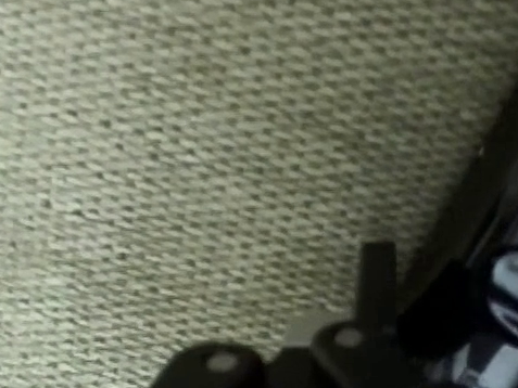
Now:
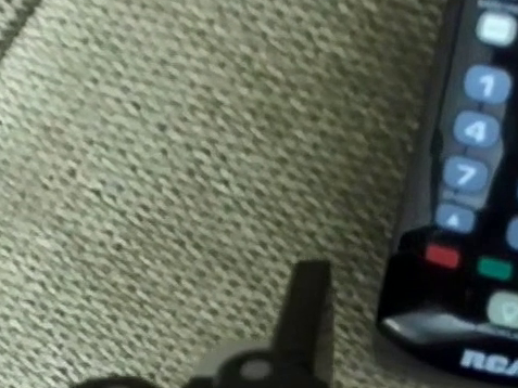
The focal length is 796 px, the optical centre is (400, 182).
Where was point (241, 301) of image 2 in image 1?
[261, 259]
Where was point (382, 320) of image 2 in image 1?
moved
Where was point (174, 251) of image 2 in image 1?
[175, 239]
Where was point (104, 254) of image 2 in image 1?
[113, 268]
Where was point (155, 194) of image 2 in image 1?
[131, 191]
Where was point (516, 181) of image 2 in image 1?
moved
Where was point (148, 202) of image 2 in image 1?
[128, 202]
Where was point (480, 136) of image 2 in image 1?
moved
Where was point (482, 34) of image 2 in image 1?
moved
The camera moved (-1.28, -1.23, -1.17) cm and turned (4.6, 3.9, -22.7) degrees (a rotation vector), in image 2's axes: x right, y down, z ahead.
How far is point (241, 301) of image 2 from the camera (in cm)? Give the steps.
Same point in image 1: (261, 259)
Lens distortion: small
Corrected for the turn = (261, 259) rotated by (-4.6, -3.9, 22.7) degrees = (172, 252)
Shift in x = 172 - 241 = -69 px
Pixels from centre = 172 - 400 = -228 px
Depth = (focal length * move right - pixels from centre * move ahead) / shift = (796 * (-1.28) - (-228) * (-1.17)) / (-69) = (-1018.88 - 266.76) / (-69) = -1285.64 / (-69) = 18.6 cm
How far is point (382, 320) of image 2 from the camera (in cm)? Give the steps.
Same point in image 1: it moved, so can't triangulate
Depth ~ 16.8 cm
